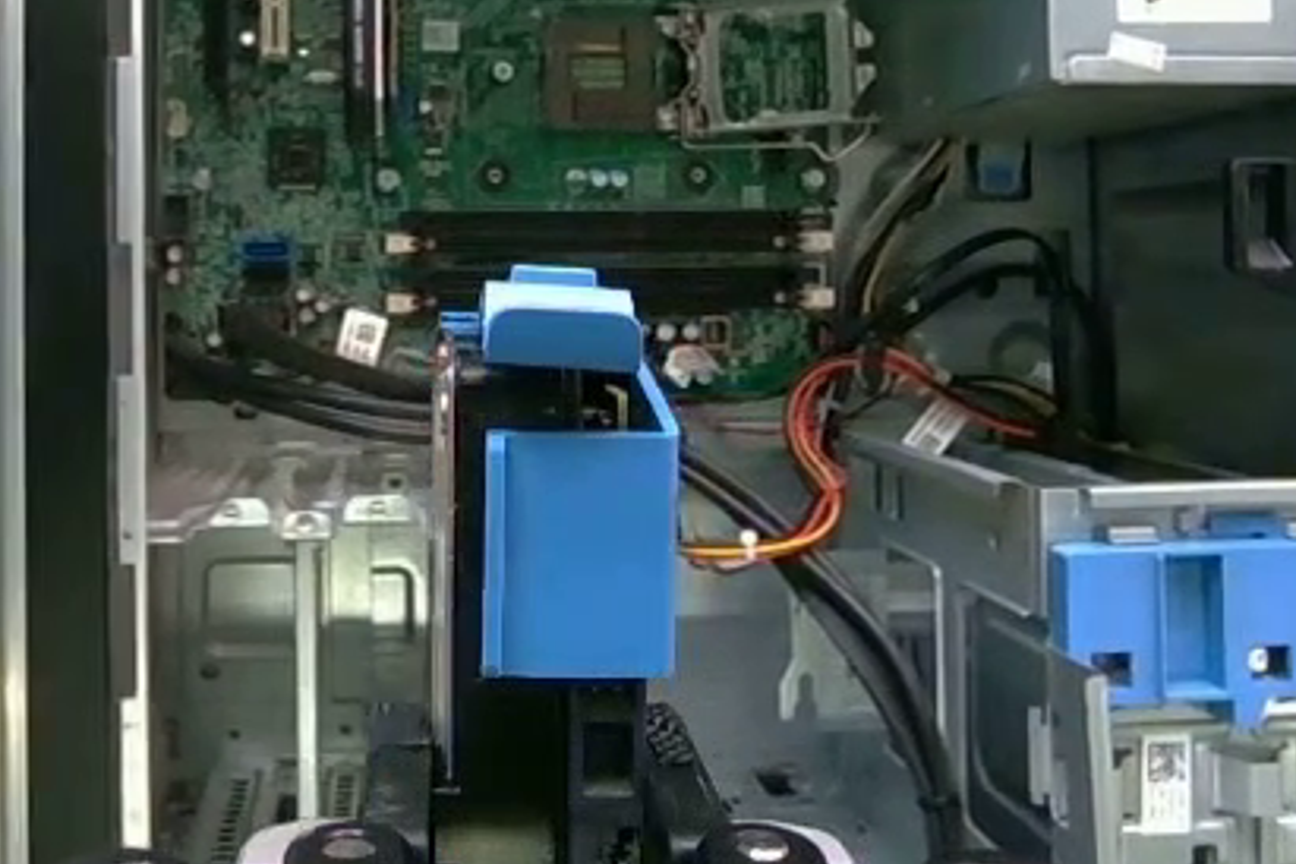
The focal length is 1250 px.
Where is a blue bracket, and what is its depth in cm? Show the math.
Location: (581, 502)
Endpoints: (488, 473), (677, 472)
Size in the image = sqrt((677 - 488)**2 + (473 - 472)**2) = 189 px
Actual size ~ 2.0 cm
Depth = focal length * actual size / size in the image = 1250 * 2.0 / 189 = 13.2 cm
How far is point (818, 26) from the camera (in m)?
0.461
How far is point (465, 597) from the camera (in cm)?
13.5
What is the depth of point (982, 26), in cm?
35.9
